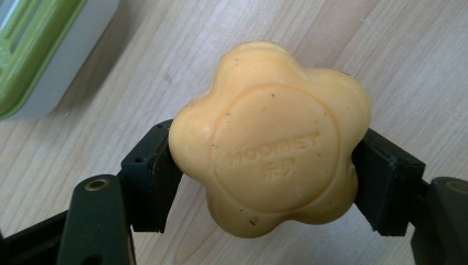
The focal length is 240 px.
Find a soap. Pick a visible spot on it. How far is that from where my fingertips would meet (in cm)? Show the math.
Where the fingertips would meet: at (255, 136), depth ≈ 11.2 cm
Soap: at (265, 136), depth ≈ 5.8 cm
Ahead = object depth − fingertip depth = 5.8 − 11.2 = -5.4 cm
Right of the fingertips ≈ -0.2 cm
Down from the fingertips ≈ -0.1 cm
Straight-line distance = √(ahead² + right² + down²) = √((-5.4)² + (-0.2)² + (-0.1)²) = 5.4 cm
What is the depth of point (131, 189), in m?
0.07
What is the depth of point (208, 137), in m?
0.06
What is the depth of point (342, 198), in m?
0.07
